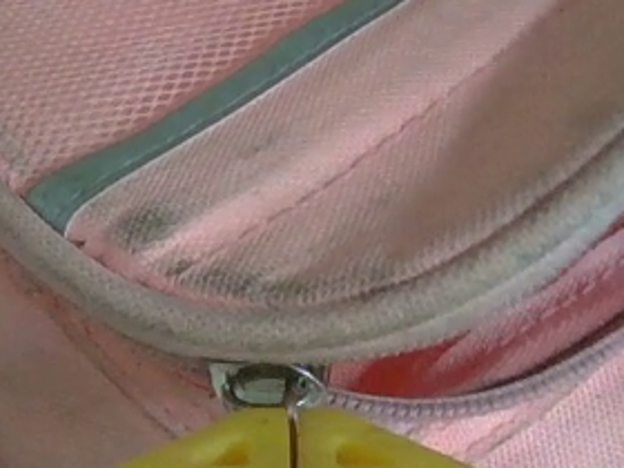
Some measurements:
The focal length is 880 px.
less depth (the spot at pixel column 5, row 386 vs the spot at pixel column 620, row 94): spot at pixel column 620, row 94
more remote of the spot at pixel column 10, row 426 and the spot at pixel column 533, row 88: spot at pixel column 10, row 426
the spot at pixel column 404, row 375 z distance from camera (metres): 0.12
the spot at pixel column 408, row 221 range from camera (metres): 0.10
the spot at pixel column 353, row 121 camera depth (metres): 0.11
